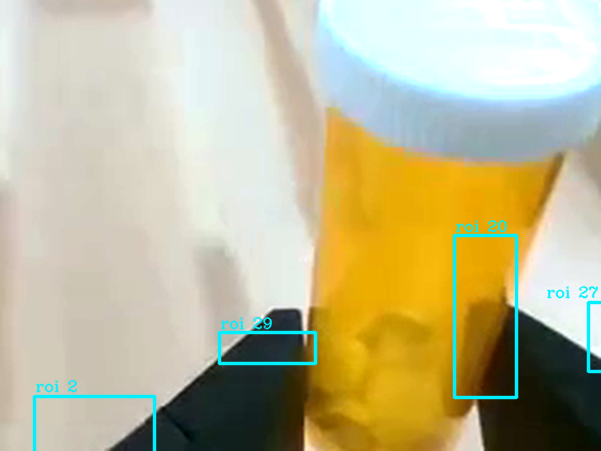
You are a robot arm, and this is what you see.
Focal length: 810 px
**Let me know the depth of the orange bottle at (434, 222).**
Approx. 2.8 in.

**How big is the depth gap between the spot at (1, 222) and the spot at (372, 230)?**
Approx. 4.9 in.

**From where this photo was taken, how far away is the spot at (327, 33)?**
Approx. 2.6 in.

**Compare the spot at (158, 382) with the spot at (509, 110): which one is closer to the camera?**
The spot at (509, 110).

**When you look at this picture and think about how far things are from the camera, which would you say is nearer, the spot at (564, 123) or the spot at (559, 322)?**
The spot at (564, 123).

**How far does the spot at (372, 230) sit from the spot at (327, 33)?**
Approx. 0.7 in.

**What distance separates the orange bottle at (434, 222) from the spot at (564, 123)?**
Approx. 0.6 in.

